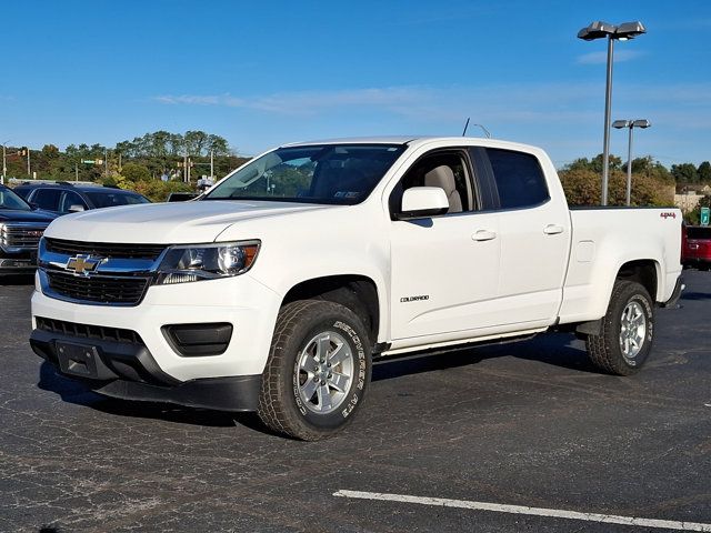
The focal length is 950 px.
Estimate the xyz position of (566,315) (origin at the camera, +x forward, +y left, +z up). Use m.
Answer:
(7.50, -1.66, -0.39)

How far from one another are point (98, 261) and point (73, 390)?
1933 millimetres

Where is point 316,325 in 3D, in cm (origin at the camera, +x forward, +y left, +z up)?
(553, 23, -35)

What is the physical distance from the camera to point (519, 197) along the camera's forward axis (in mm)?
7234

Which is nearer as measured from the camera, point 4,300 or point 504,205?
point 504,205

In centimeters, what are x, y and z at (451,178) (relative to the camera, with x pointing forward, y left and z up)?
(692, -70, 64)

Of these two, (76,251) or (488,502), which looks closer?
(488,502)

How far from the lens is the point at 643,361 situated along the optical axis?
8.28 m

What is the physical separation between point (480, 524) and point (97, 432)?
2640 mm

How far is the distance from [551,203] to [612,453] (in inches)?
95.3

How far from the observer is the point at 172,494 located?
4602mm

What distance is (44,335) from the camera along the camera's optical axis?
5660 millimetres

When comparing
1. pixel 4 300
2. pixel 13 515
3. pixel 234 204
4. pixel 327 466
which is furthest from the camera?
pixel 4 300

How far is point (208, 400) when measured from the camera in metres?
5.24

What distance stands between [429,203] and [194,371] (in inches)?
72.4

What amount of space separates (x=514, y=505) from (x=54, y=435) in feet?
9.26

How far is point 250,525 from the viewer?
420 cm

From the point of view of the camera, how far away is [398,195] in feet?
20.5

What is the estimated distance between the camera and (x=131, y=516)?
4.28 m

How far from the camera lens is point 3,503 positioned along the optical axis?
444cm

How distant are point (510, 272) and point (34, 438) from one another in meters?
3.41

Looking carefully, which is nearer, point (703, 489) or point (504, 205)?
point (703, 489)

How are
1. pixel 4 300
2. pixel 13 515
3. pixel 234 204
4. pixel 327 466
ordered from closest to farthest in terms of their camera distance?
1. pixel 13 515
2. pixel 327 466
3. pixel 234 204
4. pixel 4 300
